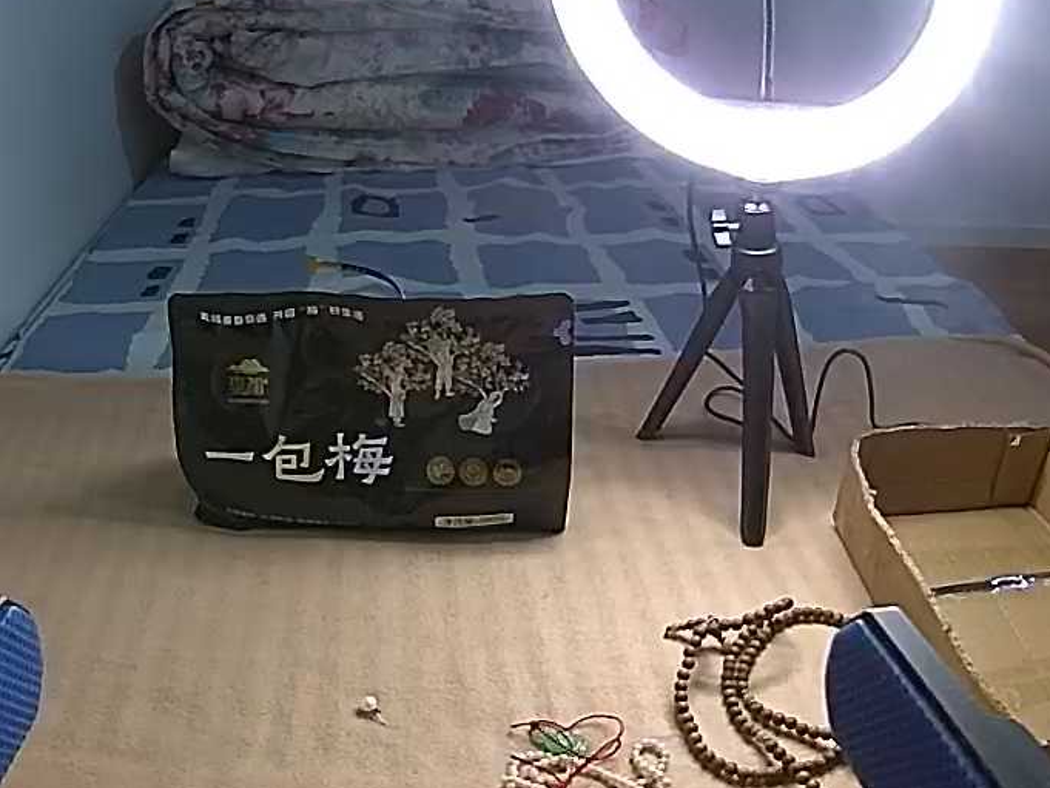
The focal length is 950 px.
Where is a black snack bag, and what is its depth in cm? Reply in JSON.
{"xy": [375, 427], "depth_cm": 55.3}
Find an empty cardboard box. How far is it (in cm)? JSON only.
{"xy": [1035, 588], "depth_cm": 47.3}
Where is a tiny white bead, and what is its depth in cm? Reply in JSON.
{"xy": [369, 707], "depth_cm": 44.1}
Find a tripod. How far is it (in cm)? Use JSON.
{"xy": [756, 370], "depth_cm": 55.5}
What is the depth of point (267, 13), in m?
1.19
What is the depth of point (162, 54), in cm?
118.7
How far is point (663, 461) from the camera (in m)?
0.64
